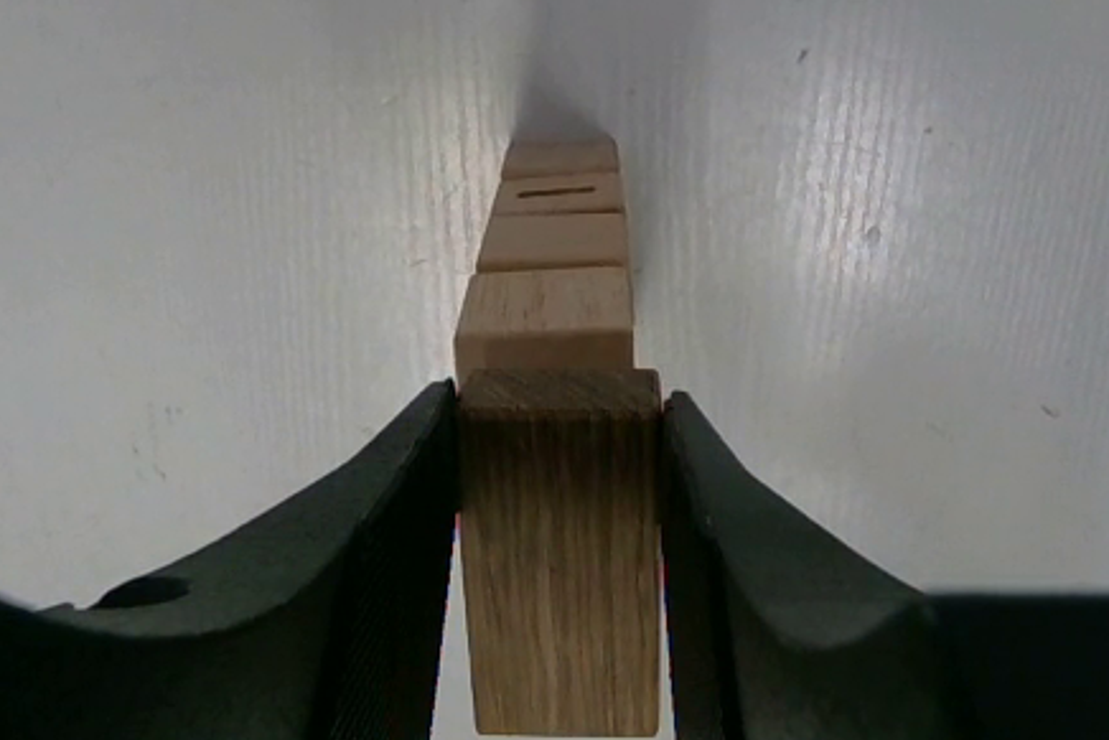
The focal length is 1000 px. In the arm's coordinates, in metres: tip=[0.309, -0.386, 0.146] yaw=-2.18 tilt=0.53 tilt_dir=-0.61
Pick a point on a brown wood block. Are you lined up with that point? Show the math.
Brown wood block: at (532, 158)
Going straight down, the gripper lands at: (559, 404)
Offset right in the picture ≈ -0.012 m
Offset up in the picture ≈ 0.011 m
Picture right, in the arm's axes = (cos(yaw), sin(yaw)) = (cos(-2.18), sin(-2.18)) = (-0.572, -0.820)
Picture up, in the arm's axes = (-sin(yaw), cos(yaw)) = (0.820, -0.572)
Move = offset right * picture right + offset up * picture up = -0.012 * (-0.572, -0.820) + 0.011 * (0.820, -0.572) = (0.016, 0.004) m
New position = tip + move = (0.309, -0.386) + (0.016, 0.004) = (0.325, -0.382) m
Length of the move = sqrt(0.016^2 + 0.004^2) = 0.016 m
Lined up (within 0.02 m)? 0.016 < 0.02, so yes
